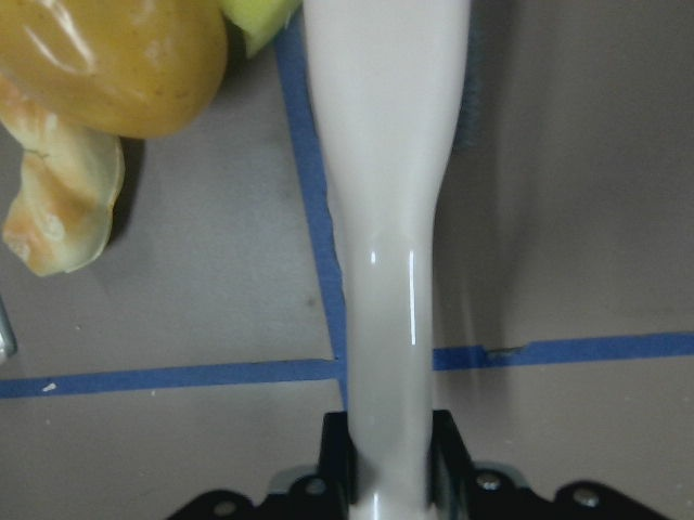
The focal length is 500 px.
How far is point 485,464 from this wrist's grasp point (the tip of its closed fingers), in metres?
0.070

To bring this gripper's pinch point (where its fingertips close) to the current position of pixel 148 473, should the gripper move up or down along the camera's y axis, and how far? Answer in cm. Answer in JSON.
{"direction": "down", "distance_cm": 4.4}

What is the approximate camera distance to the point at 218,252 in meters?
0.197

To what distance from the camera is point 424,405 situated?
0.449 ft

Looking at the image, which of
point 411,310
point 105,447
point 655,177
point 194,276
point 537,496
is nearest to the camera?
point 537,496

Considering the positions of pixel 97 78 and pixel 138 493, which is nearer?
pixel 97 78

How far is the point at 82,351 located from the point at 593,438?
8.59 inches

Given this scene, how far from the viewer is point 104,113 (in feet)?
0.474

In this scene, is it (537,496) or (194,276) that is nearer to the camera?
(537,496)

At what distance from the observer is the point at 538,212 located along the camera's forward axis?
0.173m

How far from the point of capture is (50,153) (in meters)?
0.172

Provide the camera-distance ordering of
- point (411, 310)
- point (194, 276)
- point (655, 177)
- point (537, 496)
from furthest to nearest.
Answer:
point (194, 276), point (655, 177), point (411, 310), point (537, 496)

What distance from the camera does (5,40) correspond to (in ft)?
0.437

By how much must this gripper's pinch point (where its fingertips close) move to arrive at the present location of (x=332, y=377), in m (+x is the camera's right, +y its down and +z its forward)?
(-0.019, -0.010, 0.047)

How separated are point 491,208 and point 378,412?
0.083 m

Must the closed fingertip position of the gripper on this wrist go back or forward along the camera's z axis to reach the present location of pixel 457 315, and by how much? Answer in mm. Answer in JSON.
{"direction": "forward", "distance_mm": 30}

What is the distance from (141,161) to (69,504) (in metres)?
0.188

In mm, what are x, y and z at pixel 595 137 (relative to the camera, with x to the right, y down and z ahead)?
(80, -40, 162)

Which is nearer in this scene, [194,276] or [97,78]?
[97,78]

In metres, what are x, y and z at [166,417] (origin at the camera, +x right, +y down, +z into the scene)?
(-0.083, 0.071, 0.228)

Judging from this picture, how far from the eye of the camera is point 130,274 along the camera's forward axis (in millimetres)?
207

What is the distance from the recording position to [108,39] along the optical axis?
0.131 metres

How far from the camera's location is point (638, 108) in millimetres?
158

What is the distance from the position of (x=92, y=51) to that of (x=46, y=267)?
0.318 ft

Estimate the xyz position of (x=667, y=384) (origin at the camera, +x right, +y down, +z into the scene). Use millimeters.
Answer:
(118, 45, 186)

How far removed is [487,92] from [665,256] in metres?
0.083

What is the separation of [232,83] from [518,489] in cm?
15.1
